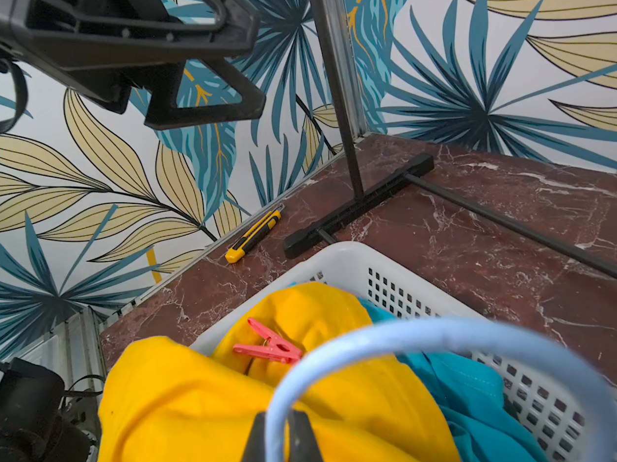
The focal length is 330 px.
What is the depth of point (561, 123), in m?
0.50
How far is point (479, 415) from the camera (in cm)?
23.7
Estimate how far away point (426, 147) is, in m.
0.67
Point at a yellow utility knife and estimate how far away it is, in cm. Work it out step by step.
Location: (249, 240)
Edge pixels: (227, 261), (283, 208)
Apparent size = √((283 - 227)² + (261 - 208)²) = 77 px
Physical size ≈ 14.9 cm
Distance = focal length × physical size / apparent size = 330 × 14.9 / 77 = 63.9 cm
